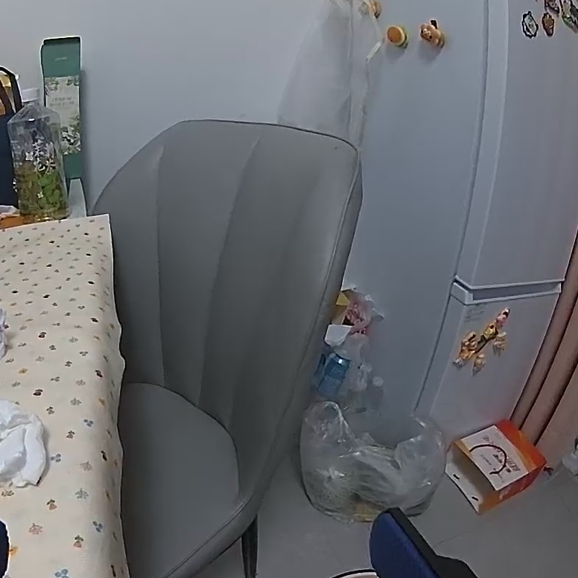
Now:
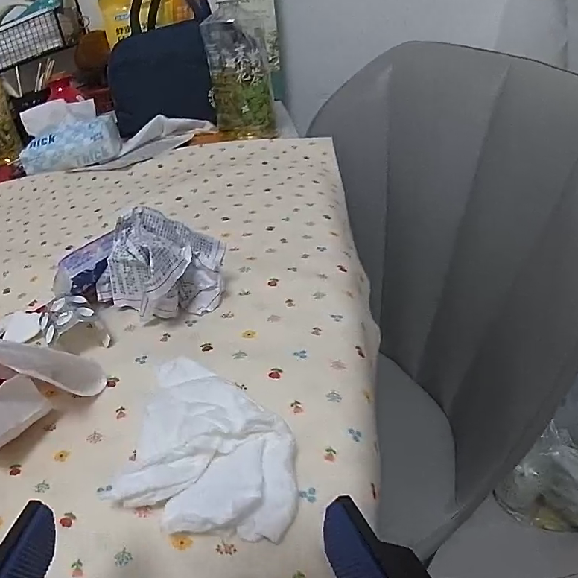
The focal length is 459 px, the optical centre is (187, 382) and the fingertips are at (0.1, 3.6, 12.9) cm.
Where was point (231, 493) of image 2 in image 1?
[4, 456]
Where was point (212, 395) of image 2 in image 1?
out of view
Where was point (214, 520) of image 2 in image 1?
out of view
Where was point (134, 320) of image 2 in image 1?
out of view
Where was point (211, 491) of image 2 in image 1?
out of view
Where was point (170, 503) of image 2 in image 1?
out of view
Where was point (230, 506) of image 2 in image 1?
[4, 463]
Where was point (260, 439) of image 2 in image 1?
[22, 427]
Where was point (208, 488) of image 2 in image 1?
out of view
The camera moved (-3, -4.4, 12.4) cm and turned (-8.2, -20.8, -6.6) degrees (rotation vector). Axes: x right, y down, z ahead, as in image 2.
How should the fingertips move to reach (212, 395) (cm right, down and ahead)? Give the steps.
Match in image 1: out of view, so can't triangulate
Depth by eye: about 21.8 cm
Right of the camera = (x - centre x) * depth / focal length = (212 - 187) * 21.8 / 459 = 1.2 cm
Down from the camera = (y - centre y) * depth / focal length = (395 - 382) * 21.8 / 459 = 0.6 cm
From the fingertips = (right, down, depth) - fingertips = (1.2, 0.6, 21.8) - (0.1, 3.6, 12.9) = (1.1, -3.0, 8.9) cm
Between the fingers? no
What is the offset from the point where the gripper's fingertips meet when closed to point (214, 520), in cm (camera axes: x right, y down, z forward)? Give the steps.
Match in image 1: out of view, so can't triangulate
Depth by eye: about 17.3 cm
Right of the camera: about 1.1 cm
Down from the camera: about 5.4 cm
From the fingertips = (right, down, depth) - fingertips = (1.1, 5.4, 17.3) - (0.1, 3.6, 12.9) = (1.0, 1.8, 4.4) cm
Between the fingers? no
